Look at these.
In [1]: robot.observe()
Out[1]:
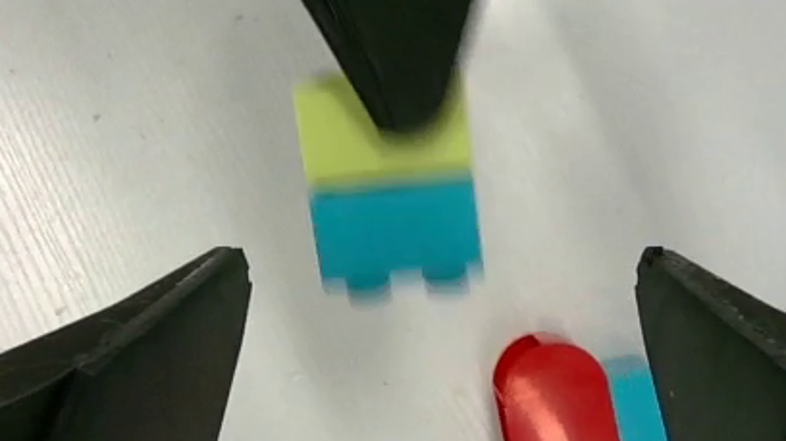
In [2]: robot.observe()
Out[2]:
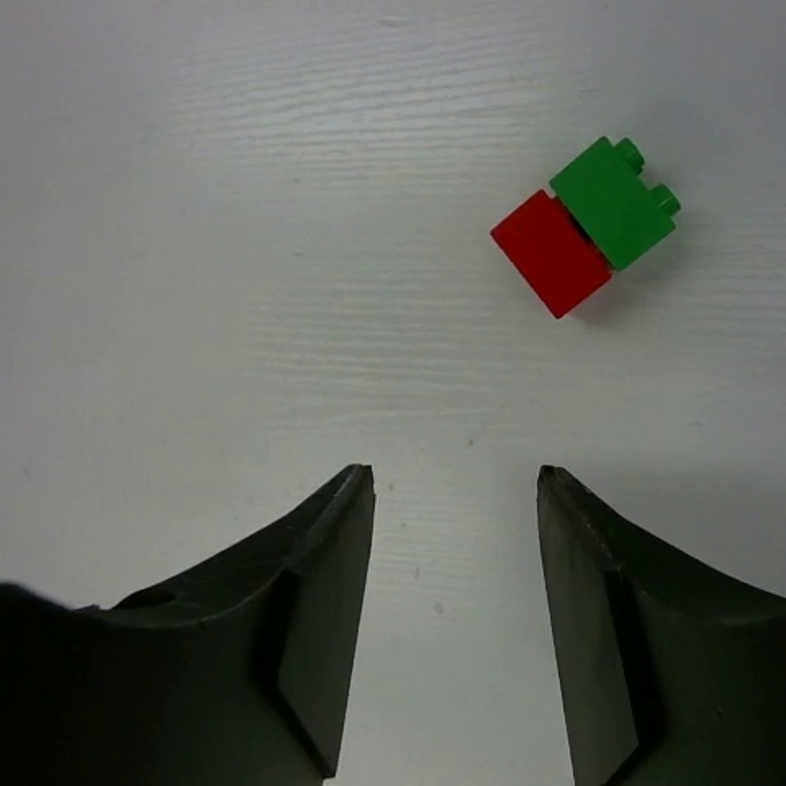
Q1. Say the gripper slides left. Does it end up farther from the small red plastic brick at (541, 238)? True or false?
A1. True

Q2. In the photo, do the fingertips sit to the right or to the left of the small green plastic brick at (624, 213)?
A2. Left

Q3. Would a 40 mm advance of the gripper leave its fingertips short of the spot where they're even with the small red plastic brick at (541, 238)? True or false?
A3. True

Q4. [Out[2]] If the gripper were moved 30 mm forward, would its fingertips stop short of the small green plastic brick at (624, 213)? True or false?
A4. True

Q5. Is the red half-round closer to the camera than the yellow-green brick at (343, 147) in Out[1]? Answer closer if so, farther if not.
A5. Farther

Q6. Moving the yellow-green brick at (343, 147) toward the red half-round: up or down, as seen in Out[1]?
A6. Down

